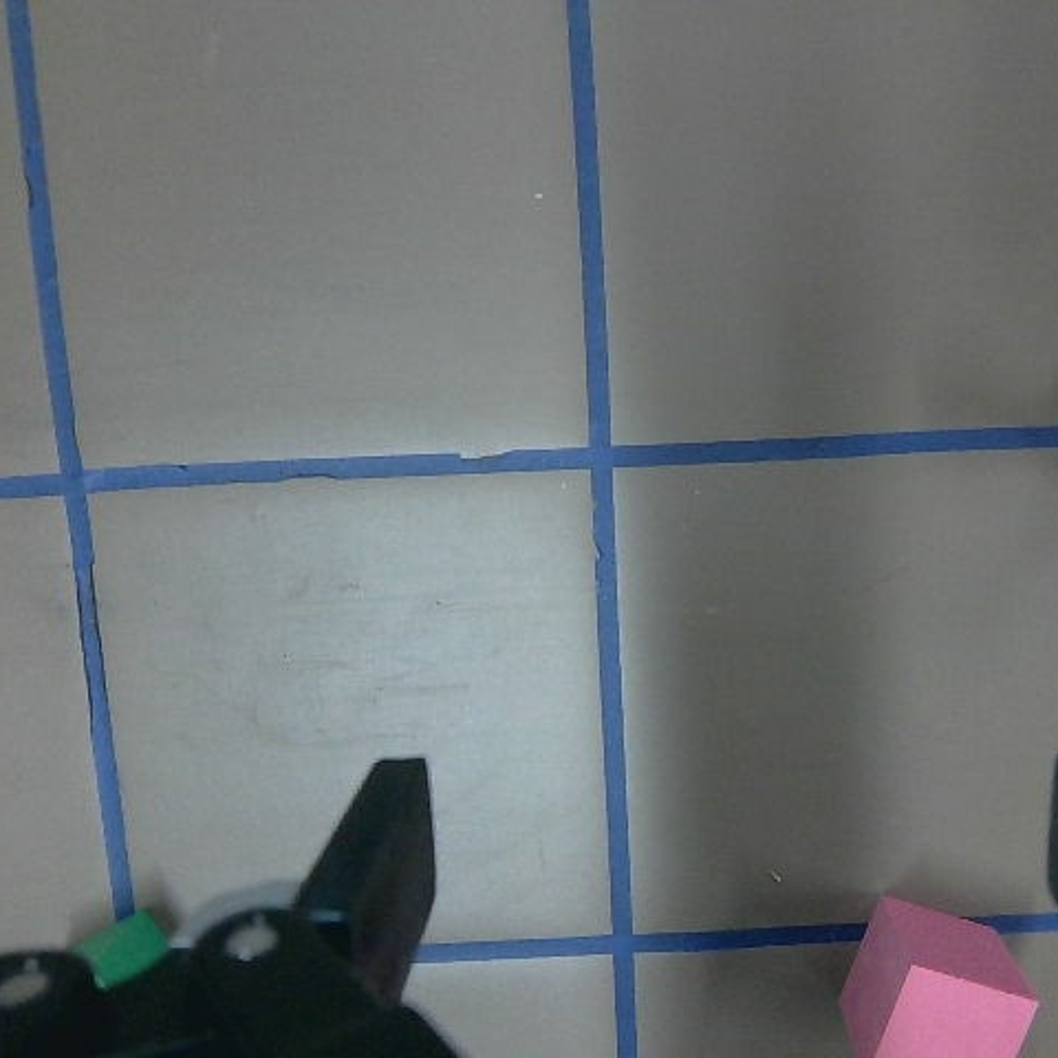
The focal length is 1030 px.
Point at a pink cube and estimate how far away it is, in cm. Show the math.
Location: (935, 990)
Edges: (852, 970), (1031, 1023)
Span in pixels = √((1031 - 852)² + (1023 - 970)²) = 187 px
Physical span ≈ 8.3 cm
Depth = focal length × physical span / span in pixels = 1030 × 8.3 / 187 = 45.7 cm
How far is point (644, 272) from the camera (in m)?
0.45
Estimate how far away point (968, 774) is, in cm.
48.9
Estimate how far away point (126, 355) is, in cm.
45.2
